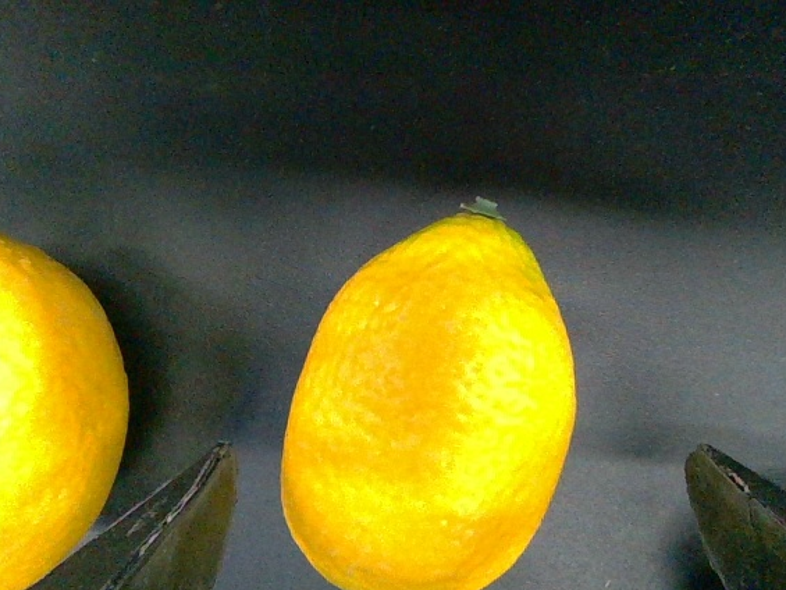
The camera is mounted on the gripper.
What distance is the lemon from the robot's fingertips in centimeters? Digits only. 1.3
